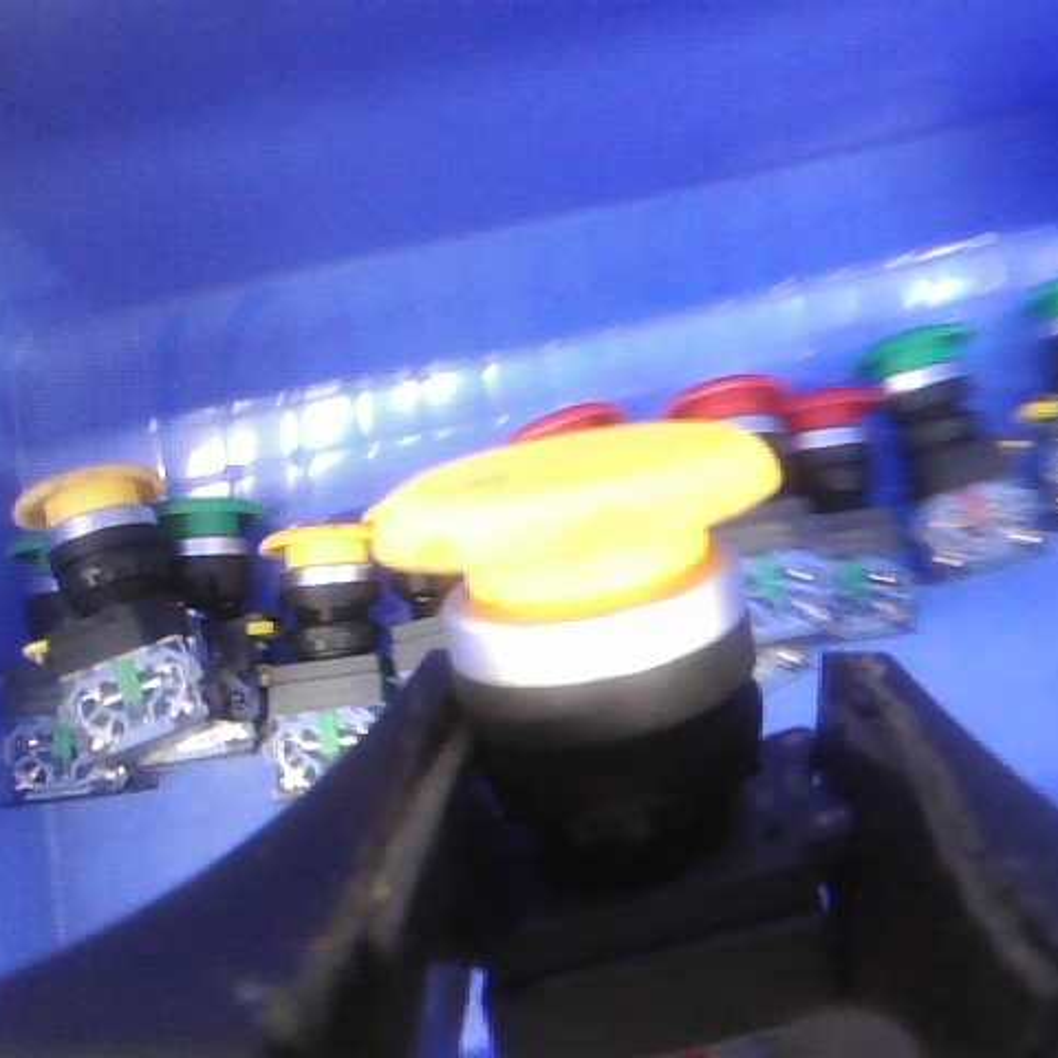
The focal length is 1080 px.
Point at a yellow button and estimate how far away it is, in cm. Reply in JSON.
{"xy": [569, 523], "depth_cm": 8.0}
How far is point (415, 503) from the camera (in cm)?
8.6
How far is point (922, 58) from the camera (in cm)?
33.8
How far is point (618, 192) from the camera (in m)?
0.37
